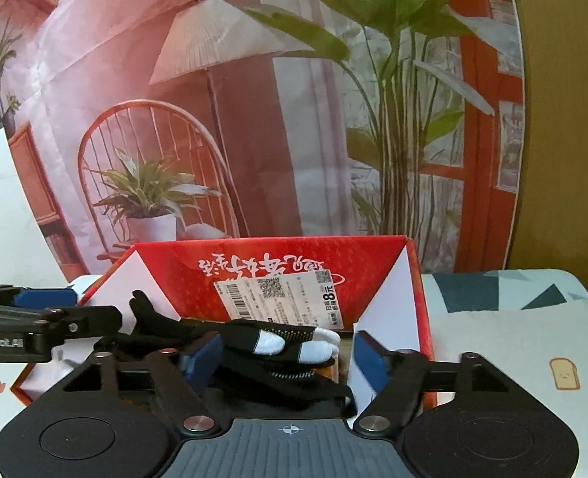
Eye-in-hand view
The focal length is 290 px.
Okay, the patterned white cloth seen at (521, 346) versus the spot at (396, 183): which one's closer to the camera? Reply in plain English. Of the patterned white cloth seen at (521, 346) and the spot at (396, 183), nearest the camera position is the patterned white cloth seen at (521, 346).
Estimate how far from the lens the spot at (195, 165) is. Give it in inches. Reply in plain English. Along the camera's viewing axis, the spot at (195, 165) is 20.6 in out.
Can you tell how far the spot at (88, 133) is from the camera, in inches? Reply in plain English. Looking through the camera, the spot at (88, 133) is about 20.5 in away.
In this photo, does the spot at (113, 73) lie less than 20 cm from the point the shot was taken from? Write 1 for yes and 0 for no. 0
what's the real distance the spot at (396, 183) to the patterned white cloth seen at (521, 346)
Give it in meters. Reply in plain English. Straight-line distance, the spot at (396, 183) to the patterned white cloth seen at (521, 346): 0.311 m.
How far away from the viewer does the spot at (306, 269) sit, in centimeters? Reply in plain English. The spot at (306, 269) is at a depth of 28.5 cm.
